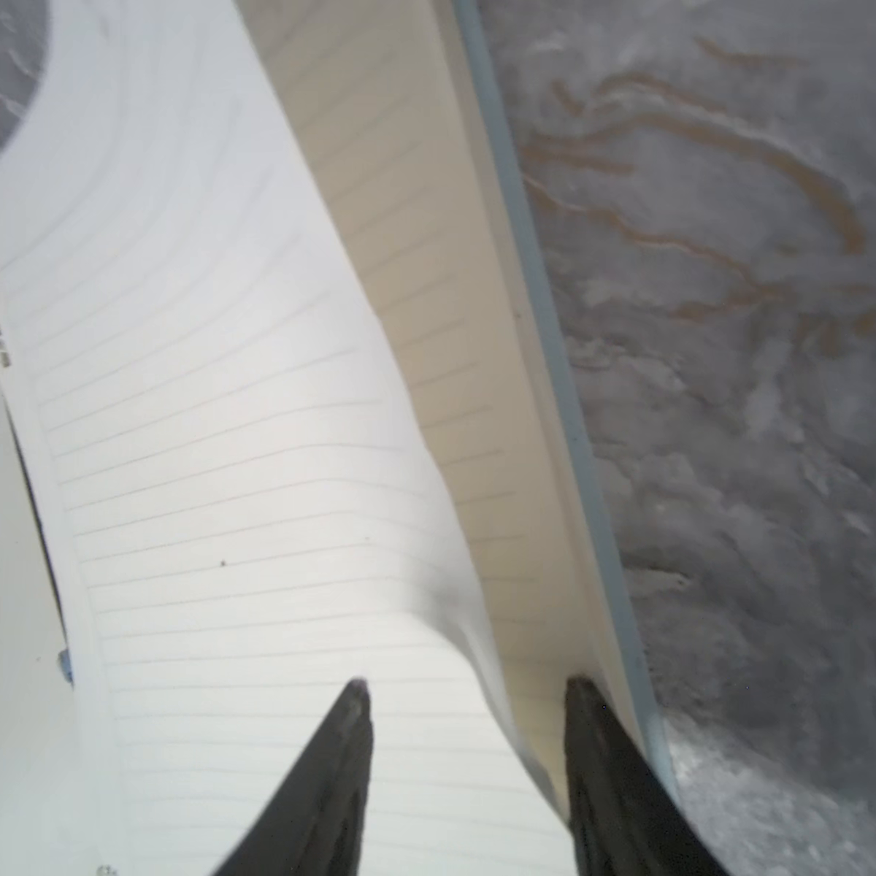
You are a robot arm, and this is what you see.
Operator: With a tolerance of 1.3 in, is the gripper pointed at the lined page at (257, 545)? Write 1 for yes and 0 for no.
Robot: 0
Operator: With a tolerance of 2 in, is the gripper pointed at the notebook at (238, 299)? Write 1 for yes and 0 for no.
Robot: 0
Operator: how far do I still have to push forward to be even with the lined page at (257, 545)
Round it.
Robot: 4 cm
